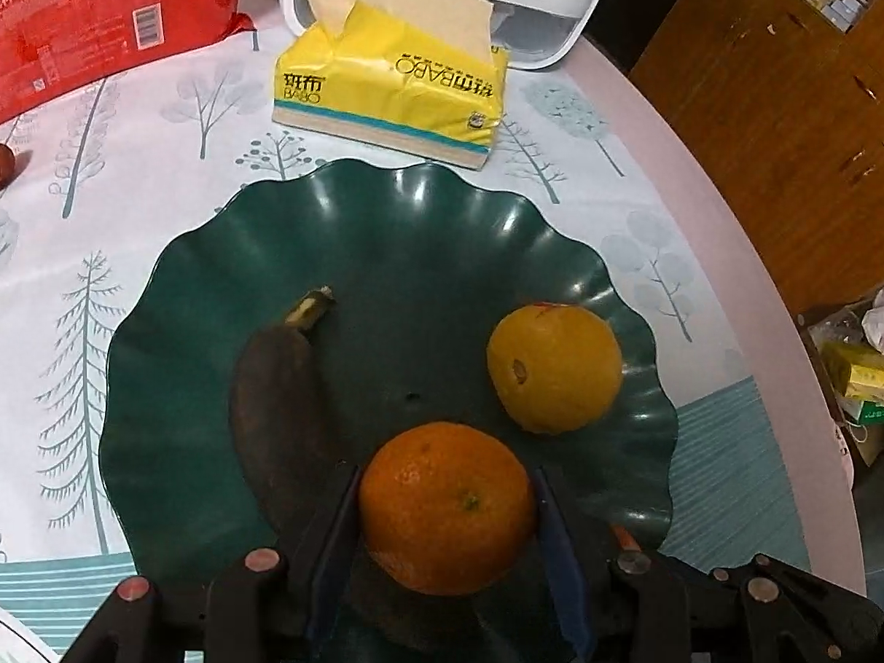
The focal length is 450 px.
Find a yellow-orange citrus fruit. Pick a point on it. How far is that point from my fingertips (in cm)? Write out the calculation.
Where the fingertips would meet: pixel (440, 480), depth ~ 13.1 cm
Yellow-orange citrus fruit: pixel (553, 370), depth ~ 16.3 cm
Ahead = object depth - fingertip depth = 16.3 - 13.1 = 3.2 cm
Right of the fingertips ~ 4.2 cm
Down from the fingertips ~ -3.2 cm
Distance = sqrt(ahead**2 + right**2 + down**2) = sqrt(3.2**2 + 4.2**2 + (-3.2)**2) = 6.2 cm
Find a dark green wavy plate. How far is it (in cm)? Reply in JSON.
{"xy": [416, 189], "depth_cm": 21.2}
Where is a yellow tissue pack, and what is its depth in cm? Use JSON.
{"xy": [394, 87], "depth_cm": 21.0}
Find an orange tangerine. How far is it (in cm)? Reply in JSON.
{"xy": [444, 519], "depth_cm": 9.6}
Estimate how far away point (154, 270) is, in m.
0.154
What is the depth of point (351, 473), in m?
0.109
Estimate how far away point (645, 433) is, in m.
0.192
